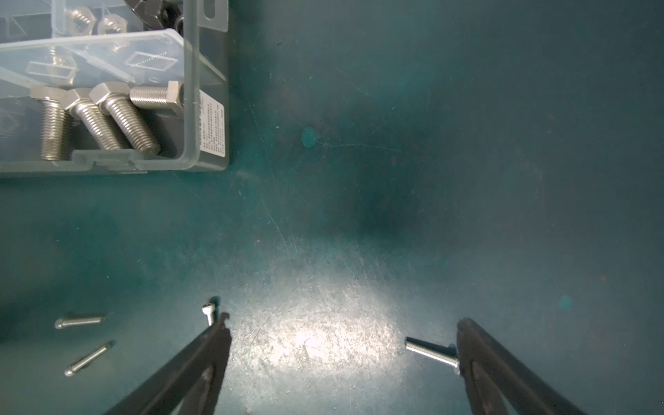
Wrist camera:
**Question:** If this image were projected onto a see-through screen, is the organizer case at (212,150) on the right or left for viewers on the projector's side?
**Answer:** left

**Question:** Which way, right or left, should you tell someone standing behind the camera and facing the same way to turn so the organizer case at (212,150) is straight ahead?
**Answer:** left

